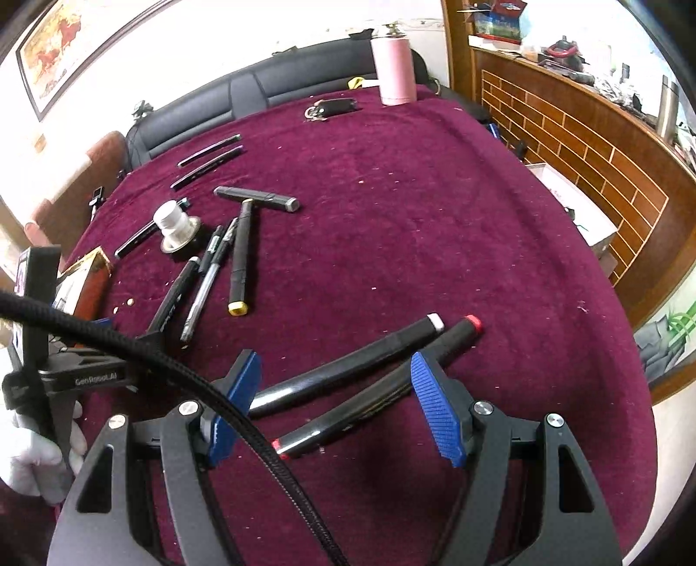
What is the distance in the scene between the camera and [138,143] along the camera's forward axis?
3.735 ft

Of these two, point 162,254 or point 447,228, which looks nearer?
point 447,228

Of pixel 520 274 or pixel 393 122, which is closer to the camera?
pixel 520 274

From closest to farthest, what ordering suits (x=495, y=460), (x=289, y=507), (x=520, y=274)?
(x=495, y=460)
(x=289, y=507)
(x=520, y=274)

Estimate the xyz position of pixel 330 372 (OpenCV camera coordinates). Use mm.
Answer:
(-2, 51, 154)

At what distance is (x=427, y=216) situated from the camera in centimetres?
22.8

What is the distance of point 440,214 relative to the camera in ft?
0.745

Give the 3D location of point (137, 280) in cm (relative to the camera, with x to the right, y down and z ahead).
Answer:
(-24.8, -0.7, 27.1)

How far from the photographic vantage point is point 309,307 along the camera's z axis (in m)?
0.199

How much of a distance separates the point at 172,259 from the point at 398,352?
26.4cm

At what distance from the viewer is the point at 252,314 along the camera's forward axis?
206 millimetres

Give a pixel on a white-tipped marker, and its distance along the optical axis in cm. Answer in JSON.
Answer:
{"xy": [348, 366], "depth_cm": 15.4}

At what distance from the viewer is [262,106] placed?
113.4 cm

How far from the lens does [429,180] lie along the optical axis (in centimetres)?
25.9

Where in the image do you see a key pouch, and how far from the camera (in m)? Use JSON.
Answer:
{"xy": [333, 107], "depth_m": 0.411}

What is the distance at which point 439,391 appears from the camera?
0.271 ft

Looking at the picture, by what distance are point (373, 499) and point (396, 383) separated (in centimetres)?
7.1

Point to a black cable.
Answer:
[174, 370]

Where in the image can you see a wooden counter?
(587, 144)

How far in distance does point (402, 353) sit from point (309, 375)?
5.7 centimetres

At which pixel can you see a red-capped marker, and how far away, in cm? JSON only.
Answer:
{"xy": [383, 392], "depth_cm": 13.9}

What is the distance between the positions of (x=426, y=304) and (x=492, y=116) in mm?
1191

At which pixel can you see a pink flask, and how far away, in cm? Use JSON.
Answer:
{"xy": [394, 70], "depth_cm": 34.9}
